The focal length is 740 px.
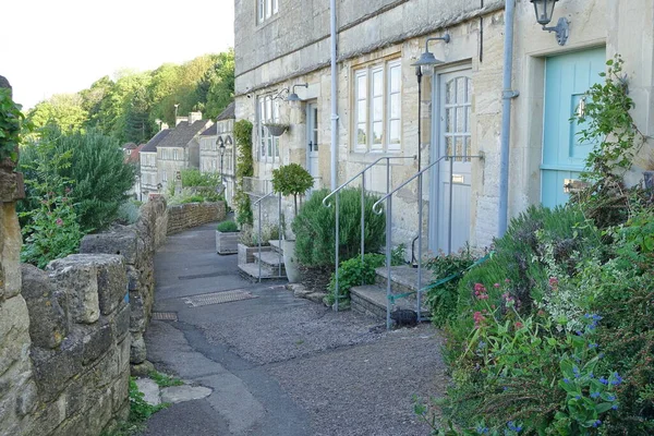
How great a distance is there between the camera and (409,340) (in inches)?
259

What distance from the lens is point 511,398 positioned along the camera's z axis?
3.15m

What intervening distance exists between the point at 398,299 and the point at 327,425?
301cm

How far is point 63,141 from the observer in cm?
884

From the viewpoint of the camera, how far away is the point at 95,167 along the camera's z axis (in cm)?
891

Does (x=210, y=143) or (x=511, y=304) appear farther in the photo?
(x=210, y=143)

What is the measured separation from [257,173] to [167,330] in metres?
8.55

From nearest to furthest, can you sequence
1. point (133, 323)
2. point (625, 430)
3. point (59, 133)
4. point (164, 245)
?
point (625, 430)
point (133, 323)
point (59, 133)
point (164, 245)

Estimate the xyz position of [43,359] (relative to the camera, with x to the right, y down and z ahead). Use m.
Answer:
(-1.45, 0.72, 3.77)

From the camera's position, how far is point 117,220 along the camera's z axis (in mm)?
10266

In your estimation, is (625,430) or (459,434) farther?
(459,434)

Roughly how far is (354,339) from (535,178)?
2.32 metres

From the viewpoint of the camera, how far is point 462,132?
8367mm

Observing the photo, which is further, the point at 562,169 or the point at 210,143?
the point at 210,143

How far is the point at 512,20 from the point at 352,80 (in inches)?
166

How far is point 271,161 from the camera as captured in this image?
15.4 metres

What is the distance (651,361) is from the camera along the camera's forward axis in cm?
298

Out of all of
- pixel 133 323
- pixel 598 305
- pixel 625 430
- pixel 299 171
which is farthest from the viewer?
pixel 299 171

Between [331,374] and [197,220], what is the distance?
1946 centimetres

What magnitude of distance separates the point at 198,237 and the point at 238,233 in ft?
15.4

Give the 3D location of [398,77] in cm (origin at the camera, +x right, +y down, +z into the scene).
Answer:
(94, -185, 976)

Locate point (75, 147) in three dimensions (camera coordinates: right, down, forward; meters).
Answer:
(-3.01, -0.84, 8.84)

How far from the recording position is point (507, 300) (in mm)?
4168
